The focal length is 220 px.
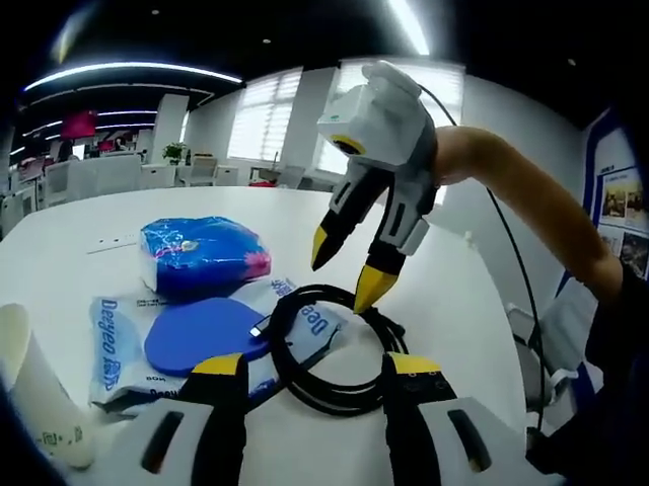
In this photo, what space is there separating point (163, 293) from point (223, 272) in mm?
62

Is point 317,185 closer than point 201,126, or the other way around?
point 317,185

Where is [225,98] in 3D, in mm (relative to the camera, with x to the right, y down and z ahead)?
(-2280, -3770, 3741)

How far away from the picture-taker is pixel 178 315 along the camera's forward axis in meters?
0.145

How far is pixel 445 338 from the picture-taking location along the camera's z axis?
0.729 ft

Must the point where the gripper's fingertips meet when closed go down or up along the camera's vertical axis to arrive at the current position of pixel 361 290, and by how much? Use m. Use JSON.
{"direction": "up", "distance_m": 0.021}

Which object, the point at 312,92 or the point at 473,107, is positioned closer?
the point at 473,107

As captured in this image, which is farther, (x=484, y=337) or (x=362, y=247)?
(x=362, y=247)

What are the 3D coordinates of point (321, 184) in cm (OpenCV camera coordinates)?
(1.0, -80.6, 234.0)

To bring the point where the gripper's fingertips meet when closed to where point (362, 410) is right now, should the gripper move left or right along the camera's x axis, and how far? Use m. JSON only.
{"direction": "right", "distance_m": 0.032}

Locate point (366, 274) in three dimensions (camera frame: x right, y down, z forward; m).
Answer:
(0.038, 0.016, 0.179)

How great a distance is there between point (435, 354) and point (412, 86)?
0.246 m

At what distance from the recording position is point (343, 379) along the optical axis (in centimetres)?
15.1

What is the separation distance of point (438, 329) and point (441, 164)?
0.203 m

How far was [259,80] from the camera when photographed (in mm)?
3051

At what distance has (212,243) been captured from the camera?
204mm

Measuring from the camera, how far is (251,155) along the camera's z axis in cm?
340.7

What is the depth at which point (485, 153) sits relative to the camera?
130 millimetres

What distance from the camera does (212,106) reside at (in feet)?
13.497

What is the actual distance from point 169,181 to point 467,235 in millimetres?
3376

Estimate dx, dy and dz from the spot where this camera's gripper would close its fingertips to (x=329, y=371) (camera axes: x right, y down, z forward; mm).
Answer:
(9, 42, 32)

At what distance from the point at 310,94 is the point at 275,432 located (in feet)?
11.033

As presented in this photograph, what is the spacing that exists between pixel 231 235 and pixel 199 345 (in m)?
0.128

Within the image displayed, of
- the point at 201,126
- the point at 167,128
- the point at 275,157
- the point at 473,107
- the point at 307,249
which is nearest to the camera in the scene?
the point at 307,249

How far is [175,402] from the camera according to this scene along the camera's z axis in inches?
1.85

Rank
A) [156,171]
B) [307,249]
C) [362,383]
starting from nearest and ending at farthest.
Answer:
[362,383] < [307,249] < [156,171]

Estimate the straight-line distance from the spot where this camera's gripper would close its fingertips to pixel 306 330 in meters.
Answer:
0.055
